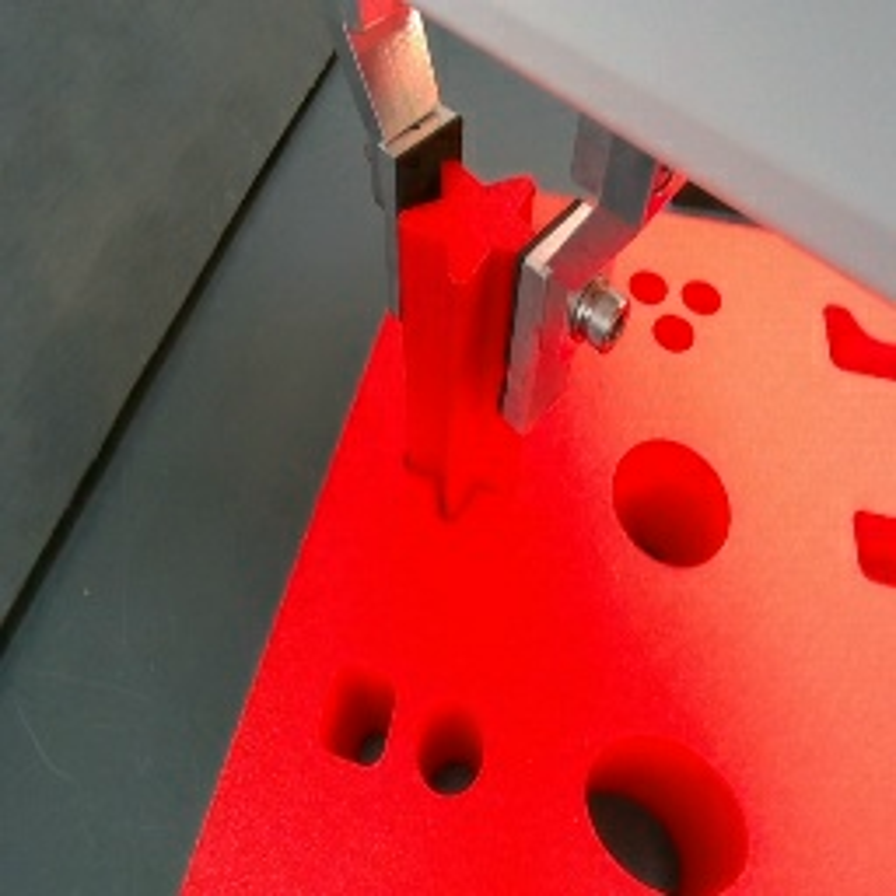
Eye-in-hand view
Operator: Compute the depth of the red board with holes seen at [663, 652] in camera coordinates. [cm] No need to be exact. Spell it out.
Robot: Fifteen centimetres
